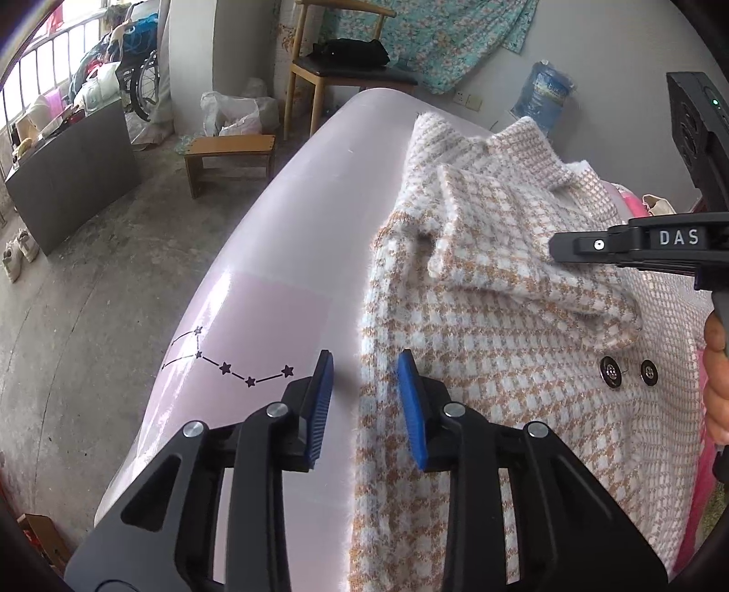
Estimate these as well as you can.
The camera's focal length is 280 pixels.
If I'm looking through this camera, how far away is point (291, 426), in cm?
Looks like 7.3cm.

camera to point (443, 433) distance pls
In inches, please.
Roughly 2.8in from the viewpoint.

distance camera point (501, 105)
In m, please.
It's about 1.261m away.

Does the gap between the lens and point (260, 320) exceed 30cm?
no

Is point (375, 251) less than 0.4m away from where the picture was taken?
yes

